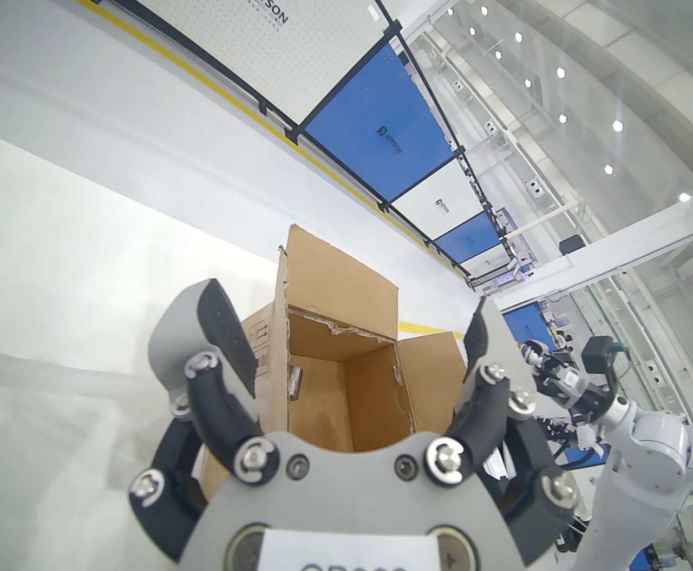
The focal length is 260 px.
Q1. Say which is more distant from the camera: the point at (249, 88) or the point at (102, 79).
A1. The point at (249, 88)

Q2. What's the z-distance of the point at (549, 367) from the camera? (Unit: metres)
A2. 0.44 m

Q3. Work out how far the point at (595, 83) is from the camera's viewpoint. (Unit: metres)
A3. 5.52 m

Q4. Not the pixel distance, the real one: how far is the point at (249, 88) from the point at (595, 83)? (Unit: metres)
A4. 8.31 m

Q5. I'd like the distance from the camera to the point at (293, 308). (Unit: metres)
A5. 0.37 m

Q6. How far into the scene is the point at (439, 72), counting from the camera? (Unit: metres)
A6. 6.34 m

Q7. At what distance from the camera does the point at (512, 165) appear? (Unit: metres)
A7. 6.79 m

